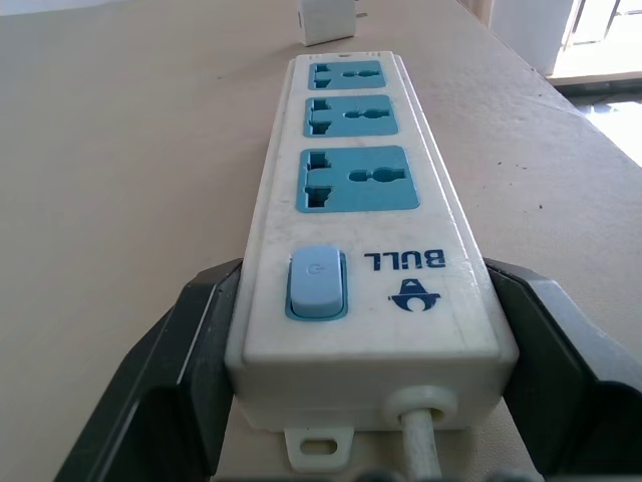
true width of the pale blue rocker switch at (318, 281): 12 mm
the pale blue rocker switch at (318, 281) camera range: 83 mm
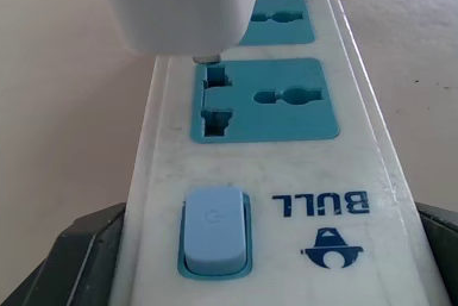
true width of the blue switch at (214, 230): 11 mm
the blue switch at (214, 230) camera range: 84 mm
